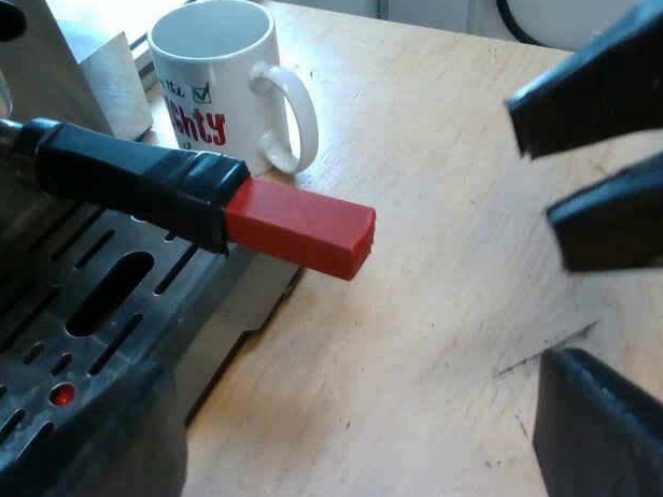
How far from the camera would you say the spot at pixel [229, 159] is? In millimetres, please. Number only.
220
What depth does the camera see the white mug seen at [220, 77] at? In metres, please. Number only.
0.403
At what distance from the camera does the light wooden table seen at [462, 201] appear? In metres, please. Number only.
0.433
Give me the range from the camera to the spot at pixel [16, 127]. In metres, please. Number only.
0.237
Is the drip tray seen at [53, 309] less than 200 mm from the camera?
No
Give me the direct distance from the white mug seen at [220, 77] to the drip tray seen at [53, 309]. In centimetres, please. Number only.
17.3
